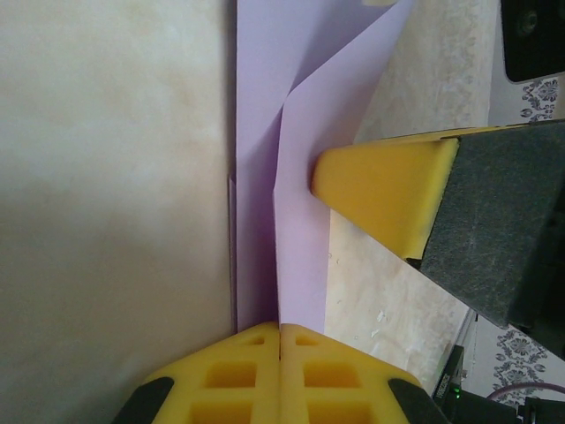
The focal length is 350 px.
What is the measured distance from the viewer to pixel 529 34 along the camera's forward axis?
12.8 cm

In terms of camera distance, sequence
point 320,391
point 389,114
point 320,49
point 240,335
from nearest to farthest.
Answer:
point 320,391 → point 240,335 → point 320,49 → point 389,114

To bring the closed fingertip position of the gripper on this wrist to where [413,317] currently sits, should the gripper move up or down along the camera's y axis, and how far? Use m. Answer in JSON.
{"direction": "down", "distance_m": 0.039}

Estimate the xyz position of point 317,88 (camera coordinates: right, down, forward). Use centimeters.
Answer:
(1.3, -4.0, 11.0)

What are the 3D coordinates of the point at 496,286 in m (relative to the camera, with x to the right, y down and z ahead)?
(0.060, 0.020, 0.094)

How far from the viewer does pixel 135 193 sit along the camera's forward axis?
0.214 feet

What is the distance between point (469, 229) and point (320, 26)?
7.5cm

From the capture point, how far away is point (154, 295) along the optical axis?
0.07 meters

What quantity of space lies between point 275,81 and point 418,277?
200 millimetres

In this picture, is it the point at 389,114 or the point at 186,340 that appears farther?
the point at 389,114

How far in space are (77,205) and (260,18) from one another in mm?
64

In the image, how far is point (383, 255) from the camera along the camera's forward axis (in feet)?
0.59

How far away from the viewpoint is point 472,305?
9.5 centimetres

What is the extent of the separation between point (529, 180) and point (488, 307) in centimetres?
3.6

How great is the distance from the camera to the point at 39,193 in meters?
0.05

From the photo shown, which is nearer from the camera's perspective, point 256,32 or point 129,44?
point 129,44

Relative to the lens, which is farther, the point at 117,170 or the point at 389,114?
the point at 389,114

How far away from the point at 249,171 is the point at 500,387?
72.9 cm

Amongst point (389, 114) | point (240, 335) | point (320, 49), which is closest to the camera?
point (240, 335)

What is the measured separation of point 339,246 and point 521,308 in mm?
62

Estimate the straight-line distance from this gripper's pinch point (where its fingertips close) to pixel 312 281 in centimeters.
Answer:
3.1

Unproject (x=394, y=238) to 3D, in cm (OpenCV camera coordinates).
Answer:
(3.2, 0.7, 9.4)

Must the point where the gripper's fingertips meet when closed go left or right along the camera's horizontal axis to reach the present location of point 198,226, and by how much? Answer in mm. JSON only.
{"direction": "left", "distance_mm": 19}

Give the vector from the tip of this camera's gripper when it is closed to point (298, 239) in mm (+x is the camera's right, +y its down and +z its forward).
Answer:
(6, -26, 18)

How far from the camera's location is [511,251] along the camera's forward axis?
3.62 inches

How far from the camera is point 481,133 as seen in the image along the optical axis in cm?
8.8

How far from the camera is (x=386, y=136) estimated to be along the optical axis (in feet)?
0.55
